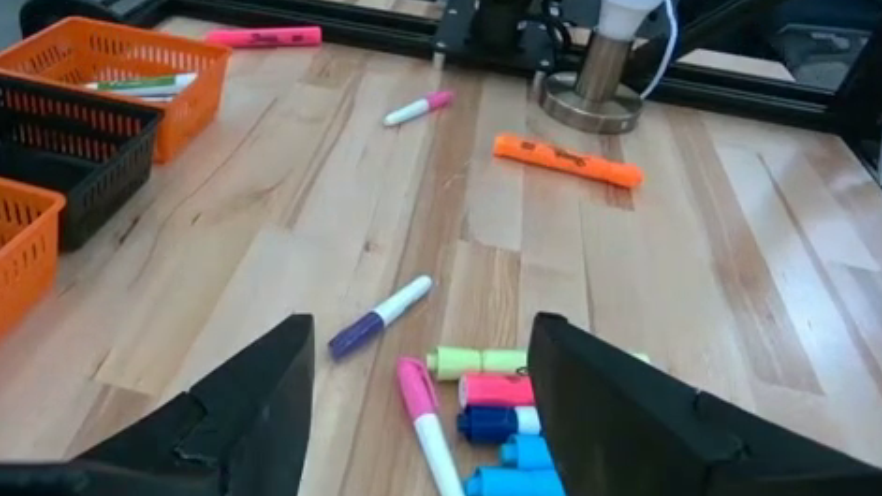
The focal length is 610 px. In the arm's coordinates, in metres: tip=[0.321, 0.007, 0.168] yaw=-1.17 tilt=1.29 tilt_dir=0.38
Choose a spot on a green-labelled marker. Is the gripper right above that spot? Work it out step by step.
Green-labelled marker: pixel (452, 362)
Going straight down, the gripper lands: below the picture
Offset right in the picture ≈ 0.042 m
Offset up in the picture ≈ 0.148 m
Picture right, in the arm's axes = (cos(yaw), sin(yaw)) = (cos(-1.17), sin(-1.17)) = (0.390, -0.921)
Picture up, in the arm's axes = (-sin(yaw), cos(yaw)) = (0.921, 0.390)
Move = offset right · picture right + offset up · picture up = 0.042 · (0.390, -0.921) + 0.148 · (0.921, 0.390) = (0.153, 0.019) m
Target = tip + move = (0.321, 0.007) + (0.153, 0.019) = (0.474, 0.026) m
Length of the move = √(0.153² + 0.019²) = 0.154 m
Lined up (within 0.02 m)? 0.154 ≥ 0.02, so no
